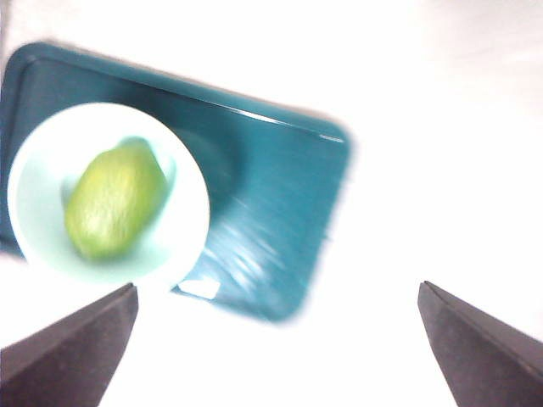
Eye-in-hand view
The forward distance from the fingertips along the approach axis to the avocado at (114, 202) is 11 centimetres.
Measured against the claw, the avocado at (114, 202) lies left.
